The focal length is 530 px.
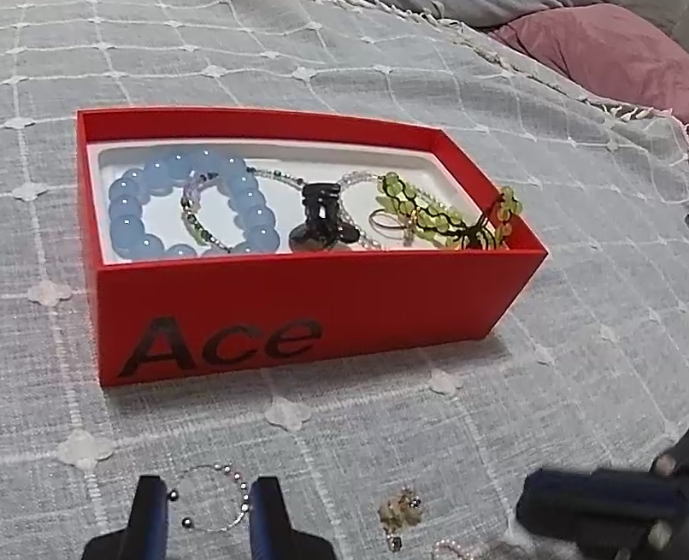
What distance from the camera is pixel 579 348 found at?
27.3 cm

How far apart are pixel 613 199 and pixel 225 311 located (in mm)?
437

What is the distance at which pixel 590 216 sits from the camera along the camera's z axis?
0.407 meters

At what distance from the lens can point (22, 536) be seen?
4.61 inches

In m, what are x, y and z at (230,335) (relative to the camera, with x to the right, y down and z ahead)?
(-0.037, 0.018, 0.169)

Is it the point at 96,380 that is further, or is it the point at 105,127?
the point at 105,127

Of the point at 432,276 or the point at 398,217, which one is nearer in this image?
the point at 432,276

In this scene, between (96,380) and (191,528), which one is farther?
(96,380)

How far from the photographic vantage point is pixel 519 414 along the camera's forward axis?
220 mm

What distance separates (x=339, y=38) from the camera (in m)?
0.507

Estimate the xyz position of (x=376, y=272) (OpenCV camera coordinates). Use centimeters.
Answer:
(1.1, -0.3, 17.5)

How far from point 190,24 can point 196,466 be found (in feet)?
1.436

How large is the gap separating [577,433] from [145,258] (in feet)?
0.663

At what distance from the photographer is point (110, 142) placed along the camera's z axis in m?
0.190

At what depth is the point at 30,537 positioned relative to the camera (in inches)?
4.65

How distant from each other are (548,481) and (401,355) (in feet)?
0.294

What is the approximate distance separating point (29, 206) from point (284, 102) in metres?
0.203

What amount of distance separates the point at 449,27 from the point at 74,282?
0.747m

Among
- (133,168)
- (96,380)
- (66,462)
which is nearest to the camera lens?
(66,462)

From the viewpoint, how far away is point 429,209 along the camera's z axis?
0.234 m

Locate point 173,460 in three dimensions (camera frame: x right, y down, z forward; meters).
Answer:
(-0.053, 0.057, 0.153)

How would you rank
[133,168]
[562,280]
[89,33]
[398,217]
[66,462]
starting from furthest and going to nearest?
[89,33], [562,280], [398,217], [133,168], [66,462]

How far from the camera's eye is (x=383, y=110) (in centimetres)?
40.0
